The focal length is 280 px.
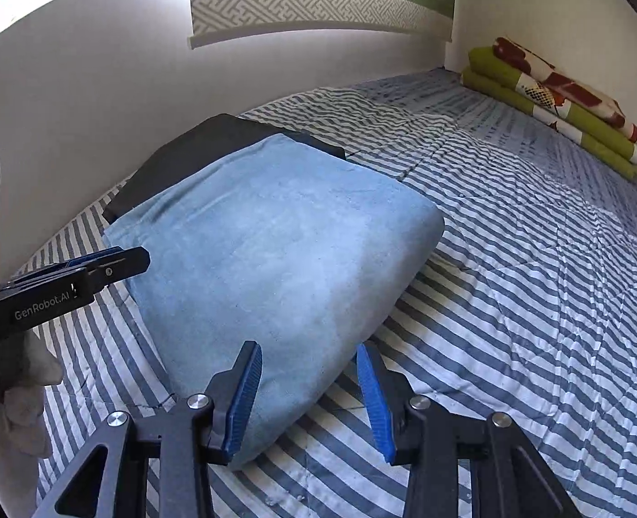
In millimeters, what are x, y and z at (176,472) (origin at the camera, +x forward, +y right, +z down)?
(42, -31, 46)

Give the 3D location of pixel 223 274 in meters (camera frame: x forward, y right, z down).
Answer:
(0.184, -0.065, 0.010)

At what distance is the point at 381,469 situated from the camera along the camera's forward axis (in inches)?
5.66

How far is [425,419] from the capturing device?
6.4cm

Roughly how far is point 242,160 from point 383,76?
87.3cm

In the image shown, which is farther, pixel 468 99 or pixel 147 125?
pixel 468 99

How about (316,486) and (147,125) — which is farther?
(147,125)

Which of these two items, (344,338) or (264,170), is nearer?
(344,338)

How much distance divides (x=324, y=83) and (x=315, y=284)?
722mm

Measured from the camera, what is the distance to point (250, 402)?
0.085 metres

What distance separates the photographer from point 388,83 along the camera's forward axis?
79.2cm

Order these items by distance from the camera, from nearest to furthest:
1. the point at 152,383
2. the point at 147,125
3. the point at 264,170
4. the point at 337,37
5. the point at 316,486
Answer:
the point at 316,486 → the point at 152,383 → the point at 264,170 → the point at 147,125 → the point at 337,37

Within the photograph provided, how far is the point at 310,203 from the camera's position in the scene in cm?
21.9

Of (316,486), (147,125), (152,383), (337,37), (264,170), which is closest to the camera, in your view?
(316,486)

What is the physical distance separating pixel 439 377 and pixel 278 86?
0.668 m

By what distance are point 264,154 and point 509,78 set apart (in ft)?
3.893

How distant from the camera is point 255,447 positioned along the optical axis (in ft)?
0.419

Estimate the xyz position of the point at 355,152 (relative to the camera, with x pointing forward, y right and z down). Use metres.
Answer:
(0.414, 0.059, -0.165)

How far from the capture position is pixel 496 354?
19.3 cm

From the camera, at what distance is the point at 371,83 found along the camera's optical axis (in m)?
0.770

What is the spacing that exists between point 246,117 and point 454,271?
19.62 inches

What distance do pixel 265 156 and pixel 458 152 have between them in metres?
0.353

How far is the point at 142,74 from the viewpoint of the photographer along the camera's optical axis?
0.342 meters
